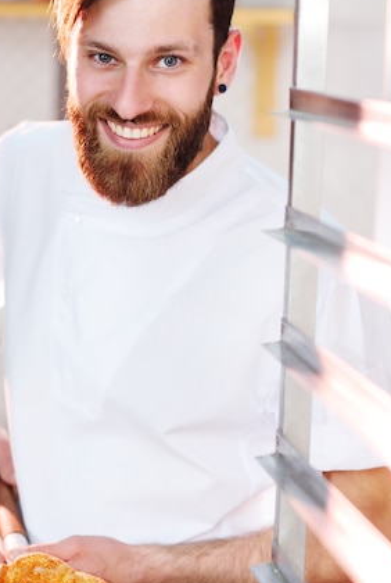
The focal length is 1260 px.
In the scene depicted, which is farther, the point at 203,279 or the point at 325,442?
the point at 203,279

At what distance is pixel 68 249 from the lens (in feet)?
5.64

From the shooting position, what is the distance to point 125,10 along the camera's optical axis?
1448 mm

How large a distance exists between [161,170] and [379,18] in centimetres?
148

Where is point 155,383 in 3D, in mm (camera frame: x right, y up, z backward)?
(-50, -117, -1597)

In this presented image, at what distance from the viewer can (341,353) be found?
4.54 ft

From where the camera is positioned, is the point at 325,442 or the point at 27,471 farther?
the point at 27,471

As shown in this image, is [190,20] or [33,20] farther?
[33,20]

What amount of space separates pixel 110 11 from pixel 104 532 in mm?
649

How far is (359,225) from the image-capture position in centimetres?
293

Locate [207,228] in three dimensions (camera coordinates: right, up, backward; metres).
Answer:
(0.02, 0.08, -1.64)

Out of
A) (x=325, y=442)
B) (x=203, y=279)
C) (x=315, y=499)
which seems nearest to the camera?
(x=315, y=499)

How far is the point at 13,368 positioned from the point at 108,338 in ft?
0.65

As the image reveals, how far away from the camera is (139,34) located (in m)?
1.45

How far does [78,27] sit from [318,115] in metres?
0.80

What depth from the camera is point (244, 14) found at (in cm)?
292

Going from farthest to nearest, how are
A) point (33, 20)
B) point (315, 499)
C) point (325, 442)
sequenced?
point (33, 20) → point (325, 442) → point (315, 499)

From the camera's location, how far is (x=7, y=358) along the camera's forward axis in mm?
1782

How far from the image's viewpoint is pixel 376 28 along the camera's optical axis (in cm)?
286

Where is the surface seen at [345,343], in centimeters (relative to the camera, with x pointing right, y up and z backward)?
(17, -6, -140)

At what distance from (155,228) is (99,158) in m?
0.14

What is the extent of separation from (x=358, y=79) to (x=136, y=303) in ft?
4.52

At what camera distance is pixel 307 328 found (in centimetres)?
87
